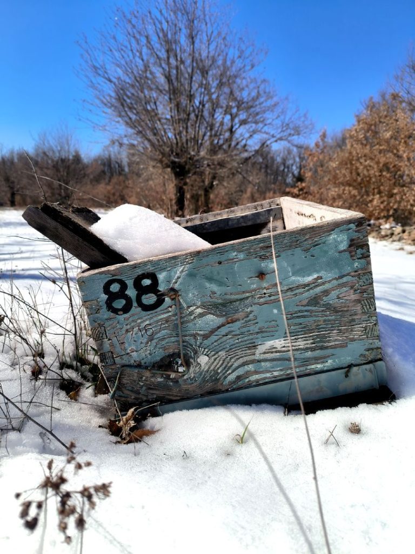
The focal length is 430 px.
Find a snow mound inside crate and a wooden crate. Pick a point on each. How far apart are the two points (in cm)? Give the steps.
Snow mound inside crate: pixel (144, 233), depth ~ 72.5 cm
Wooden crate: pixel (242, 312), depth ~ 68.4 cm
Gap in the image plane ~ 20.6 cm
Depth gap = 72.5 - 68.4 = 4.1 cm
Distance = sqrt(gap in the image plane**2 + depth gap**2) = sqrt(20.6**2 + 4.1**2) = 21.0 cm
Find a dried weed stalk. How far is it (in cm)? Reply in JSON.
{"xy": [64, 498], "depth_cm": 44.2}
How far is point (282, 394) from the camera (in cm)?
71.2
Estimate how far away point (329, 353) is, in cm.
69.9
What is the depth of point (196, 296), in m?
0.68
